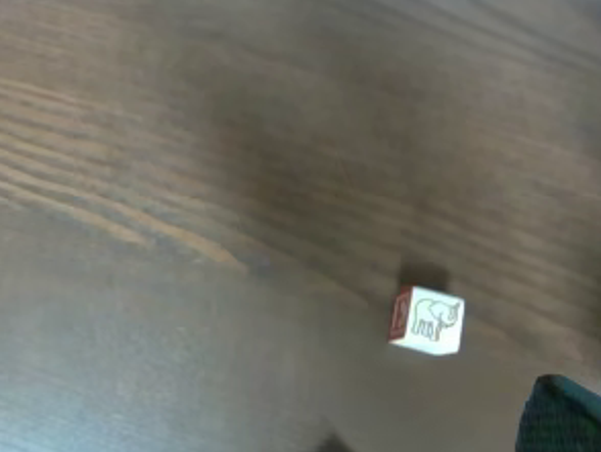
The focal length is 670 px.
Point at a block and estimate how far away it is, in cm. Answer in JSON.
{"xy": [430, 311], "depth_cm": 36.6}
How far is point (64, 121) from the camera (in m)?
0.417
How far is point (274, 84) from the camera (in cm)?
43.6
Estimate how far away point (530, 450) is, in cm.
9.3
